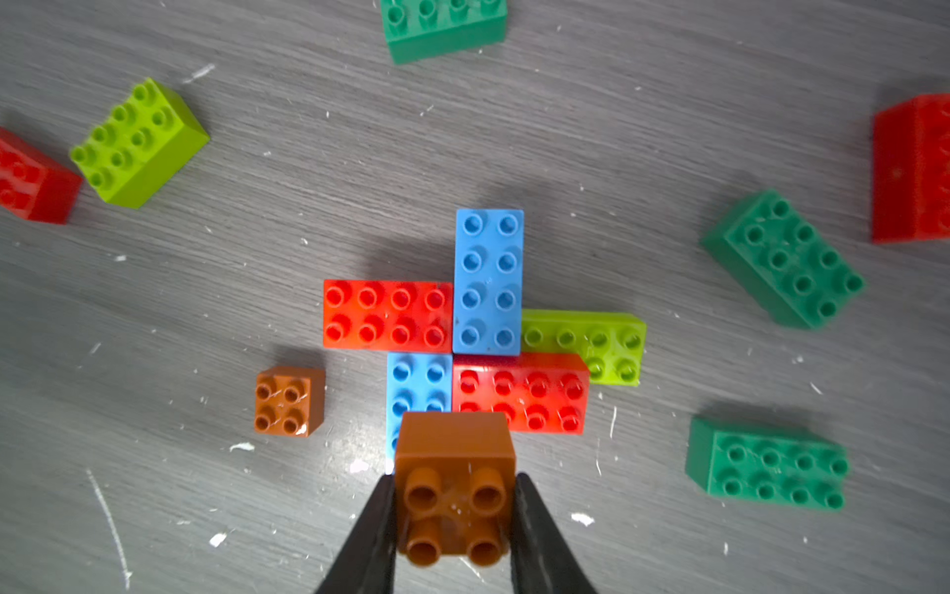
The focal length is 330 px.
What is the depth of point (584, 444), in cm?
19.2
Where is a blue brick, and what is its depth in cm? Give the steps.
Pixel: (490, 231)
Opposite edges: (455, 281), (522, 283)
Apparent size = sqrt((522 - 455)^2 + (283 - 281)^2) = 67 px
Real size: about 3.1 cm
Distance from the camera = focal length * real size / apparent size = 330 * 3.1 / 67 = 15.3 cm
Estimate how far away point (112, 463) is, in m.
0.217
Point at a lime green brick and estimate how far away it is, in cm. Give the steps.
Pixel: (150, 137)
Opposite edges: (95, 189), (183, 102)
Apparent size = sqrt((183 - 95)^2 + (189 - 102)^2) = 124 px
Real size: about 6.6 cm
Distance from the camera = focal length * real size / apparent size = 330 * 6.6 / 124 = 17.6 cm
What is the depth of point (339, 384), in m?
0.203
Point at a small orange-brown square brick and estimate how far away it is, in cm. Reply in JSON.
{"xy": [456, 448], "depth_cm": 8.5}
